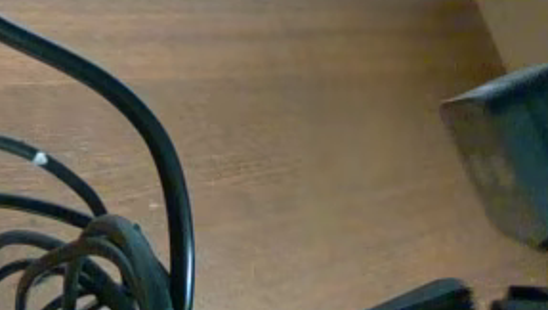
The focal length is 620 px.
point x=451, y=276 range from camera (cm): 68.2
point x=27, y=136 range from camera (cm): 41.2
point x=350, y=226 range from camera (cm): 60.3
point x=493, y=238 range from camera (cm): 76.4
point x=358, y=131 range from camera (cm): 66.5
